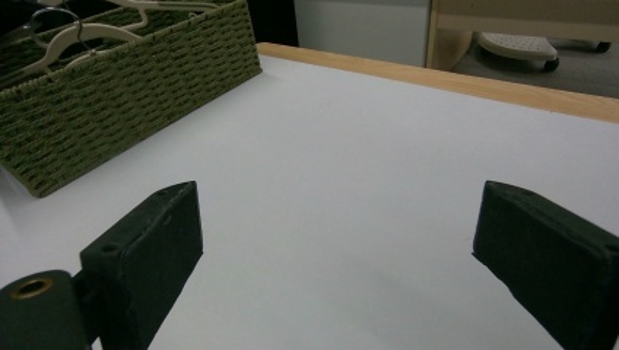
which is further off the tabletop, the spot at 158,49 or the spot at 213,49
the spot at 158,49

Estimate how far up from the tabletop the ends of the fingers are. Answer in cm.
around 14.2 cm

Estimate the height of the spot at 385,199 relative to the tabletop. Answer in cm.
around 0.0 cm

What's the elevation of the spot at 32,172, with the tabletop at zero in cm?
around 3.3 cm

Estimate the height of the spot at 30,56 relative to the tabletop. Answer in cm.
around 9.6 cm

